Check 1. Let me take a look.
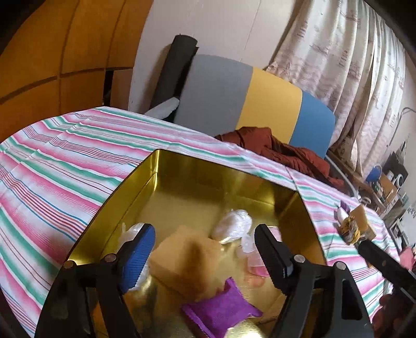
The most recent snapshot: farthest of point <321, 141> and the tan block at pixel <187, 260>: Point <321, 141>
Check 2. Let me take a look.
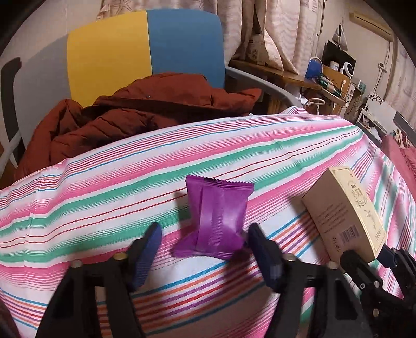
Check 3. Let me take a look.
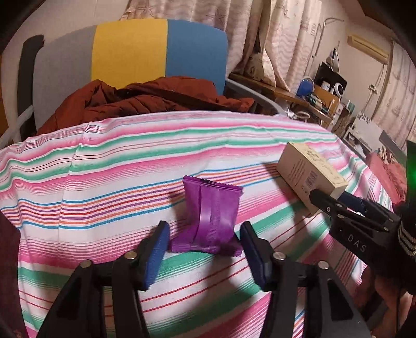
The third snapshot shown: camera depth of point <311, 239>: 14.1 cm
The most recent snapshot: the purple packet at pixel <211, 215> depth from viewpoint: 11.1 cm
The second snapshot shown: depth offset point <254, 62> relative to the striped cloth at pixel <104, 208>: 68.7 cm
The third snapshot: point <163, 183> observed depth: 16.0 cm
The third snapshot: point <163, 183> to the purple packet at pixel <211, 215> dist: 7.1 cm
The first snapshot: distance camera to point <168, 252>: 13.7 cm
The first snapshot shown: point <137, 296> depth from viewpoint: 12.2 cm
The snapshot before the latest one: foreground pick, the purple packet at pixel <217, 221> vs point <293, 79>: The purple packet at pixel <217, 221>
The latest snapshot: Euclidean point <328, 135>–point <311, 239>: 57.3 cm
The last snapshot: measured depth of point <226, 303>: 8.9 cm
